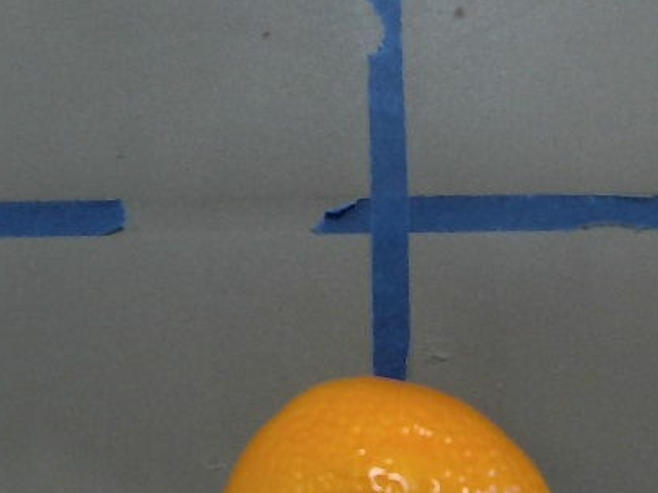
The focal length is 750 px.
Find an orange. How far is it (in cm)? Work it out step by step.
Pixel: (372, 469)
Edges: (235, 470), (536, 470)
Size in the image = 536 - 235 = 301 px
True size: about 6.2 cm
Distance from the camera = focal length * true size / size in the image = 750 * 6.2 / 301 = 15.4 cm
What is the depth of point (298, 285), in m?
0.201
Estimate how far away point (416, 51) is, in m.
0.212
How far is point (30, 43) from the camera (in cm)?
21.9
